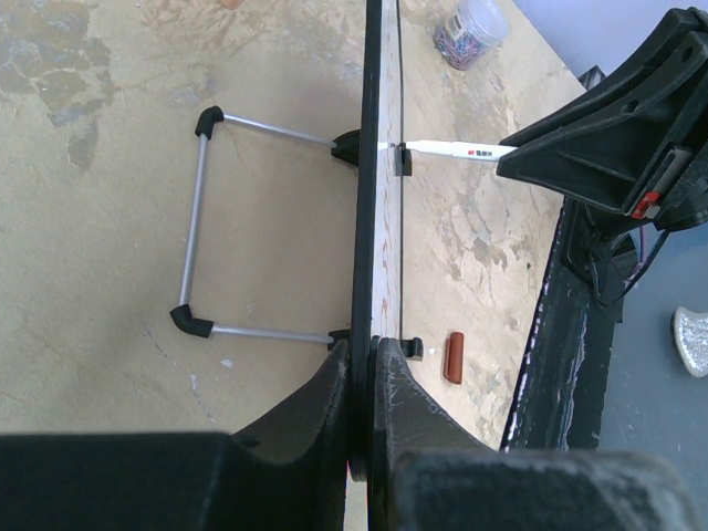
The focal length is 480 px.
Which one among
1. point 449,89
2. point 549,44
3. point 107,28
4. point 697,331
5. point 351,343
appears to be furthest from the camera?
point 549,44

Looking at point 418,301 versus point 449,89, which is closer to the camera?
point 418,301

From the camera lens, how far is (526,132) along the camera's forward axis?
0.935 feet

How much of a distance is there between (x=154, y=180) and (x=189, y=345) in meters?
0.106

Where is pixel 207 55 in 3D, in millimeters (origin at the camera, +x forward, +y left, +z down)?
(356, 106, -153)

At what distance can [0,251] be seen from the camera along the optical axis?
10.09 inches

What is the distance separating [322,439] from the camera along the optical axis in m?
0.074

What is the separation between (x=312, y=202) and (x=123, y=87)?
14.2cm

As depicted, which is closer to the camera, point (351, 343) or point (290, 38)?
point (351, 343)

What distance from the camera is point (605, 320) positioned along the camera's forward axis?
0.514 meters

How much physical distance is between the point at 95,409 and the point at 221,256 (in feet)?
0.366

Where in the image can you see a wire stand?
(196, 221)

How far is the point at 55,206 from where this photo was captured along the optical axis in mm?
275

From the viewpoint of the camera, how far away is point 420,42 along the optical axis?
498mm

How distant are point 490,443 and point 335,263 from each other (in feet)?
0.645

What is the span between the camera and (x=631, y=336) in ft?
1.761

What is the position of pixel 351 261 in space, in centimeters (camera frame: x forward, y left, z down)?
(36.6, 0.1, -0.3)

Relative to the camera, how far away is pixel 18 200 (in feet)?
0.877
